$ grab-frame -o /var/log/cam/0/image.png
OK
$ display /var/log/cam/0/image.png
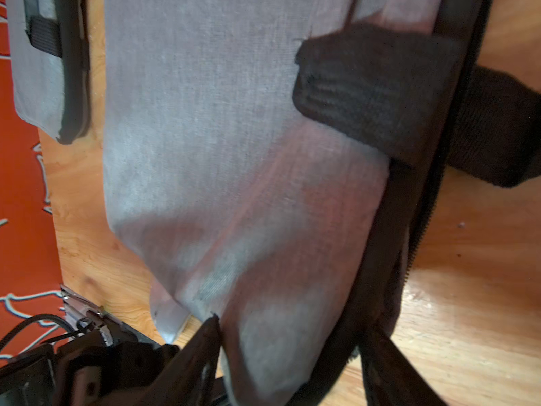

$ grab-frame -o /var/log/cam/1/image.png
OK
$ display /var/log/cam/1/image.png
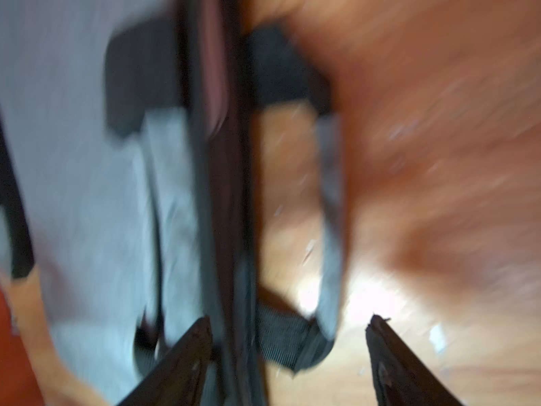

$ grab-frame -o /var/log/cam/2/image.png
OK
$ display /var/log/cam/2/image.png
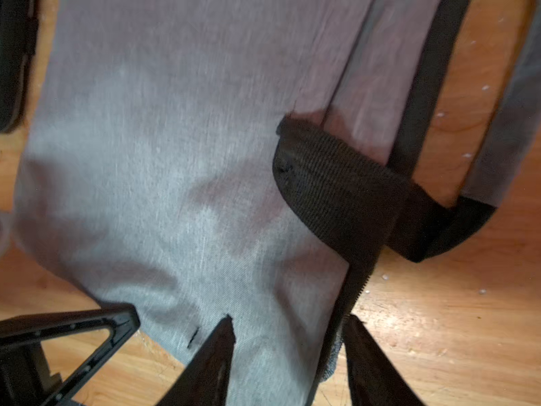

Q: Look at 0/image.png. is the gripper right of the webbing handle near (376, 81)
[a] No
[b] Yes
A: [a] No
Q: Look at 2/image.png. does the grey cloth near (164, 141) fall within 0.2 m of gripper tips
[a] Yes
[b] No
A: [a] Yes
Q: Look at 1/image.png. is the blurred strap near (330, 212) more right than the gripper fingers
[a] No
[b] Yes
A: [b] Yes
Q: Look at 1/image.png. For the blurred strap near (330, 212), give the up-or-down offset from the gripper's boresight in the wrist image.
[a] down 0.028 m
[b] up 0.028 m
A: [b] up 0.028 m
